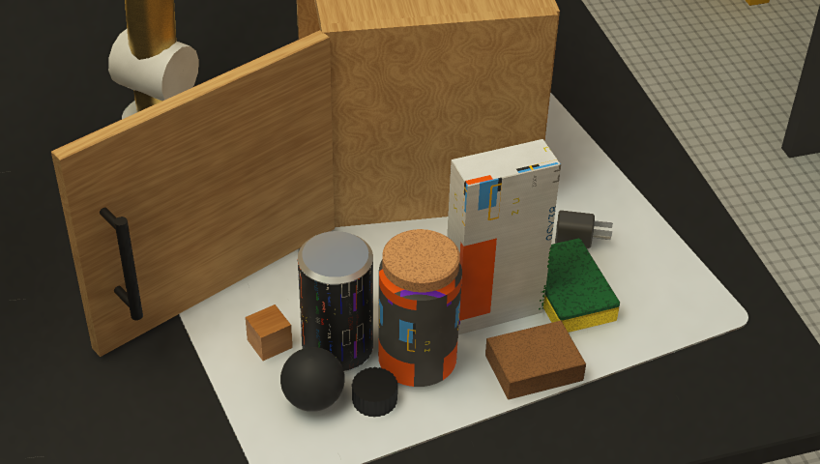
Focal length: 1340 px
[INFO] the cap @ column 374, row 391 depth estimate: 119 centimeters
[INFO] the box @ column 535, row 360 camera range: 121 centimeters
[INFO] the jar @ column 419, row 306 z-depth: 114 centimeters
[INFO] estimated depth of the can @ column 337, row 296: 116 centimeters
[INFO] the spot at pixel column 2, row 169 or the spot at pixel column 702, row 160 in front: the spot at pixel column 2, row 169
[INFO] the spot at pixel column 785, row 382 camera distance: 123 centimeters
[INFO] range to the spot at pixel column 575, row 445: 118 centimeters
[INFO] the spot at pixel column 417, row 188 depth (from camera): 135 centimeters
